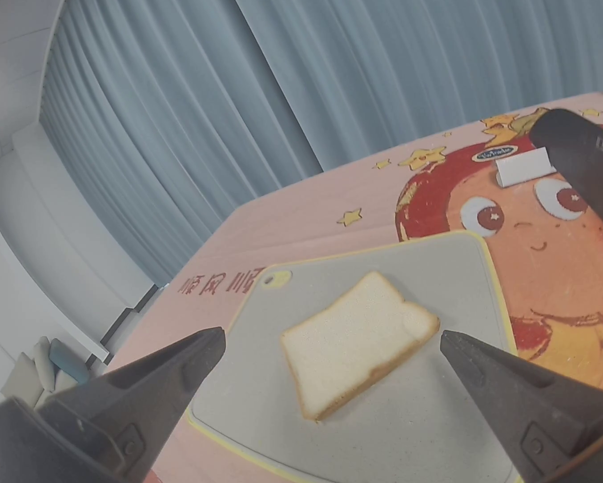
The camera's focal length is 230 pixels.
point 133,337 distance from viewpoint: 37.3 centimeters.
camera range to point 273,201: 54.4 centimeters.
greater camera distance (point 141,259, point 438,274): Point 141,259.
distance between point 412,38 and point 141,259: 327.5 centimeters.
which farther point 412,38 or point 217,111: Point 217,111.
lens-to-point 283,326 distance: 20.8 centimeters.
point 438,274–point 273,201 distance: 43.9 centimeters.
